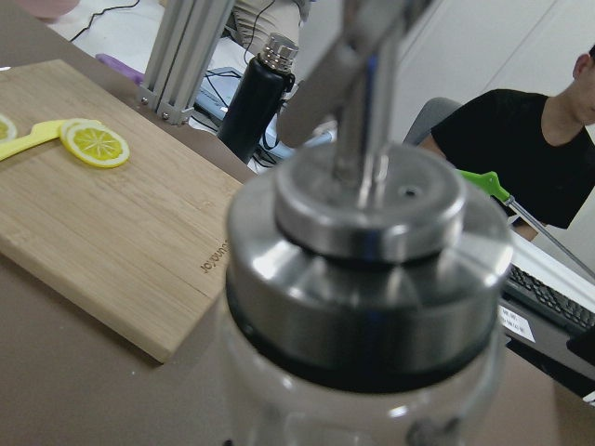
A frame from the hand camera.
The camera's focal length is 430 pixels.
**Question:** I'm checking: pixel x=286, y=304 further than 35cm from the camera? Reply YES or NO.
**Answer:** NO

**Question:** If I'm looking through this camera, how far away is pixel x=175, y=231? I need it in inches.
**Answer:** 15.7in, roughly.

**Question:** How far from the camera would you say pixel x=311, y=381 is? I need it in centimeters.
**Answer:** Roughly 17.1cm.

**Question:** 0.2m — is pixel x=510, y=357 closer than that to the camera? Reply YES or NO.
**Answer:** NO

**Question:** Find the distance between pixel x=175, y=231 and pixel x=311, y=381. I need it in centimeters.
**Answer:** My estimate is 26.3cm.

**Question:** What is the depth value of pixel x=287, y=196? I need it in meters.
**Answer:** About 0.178m.

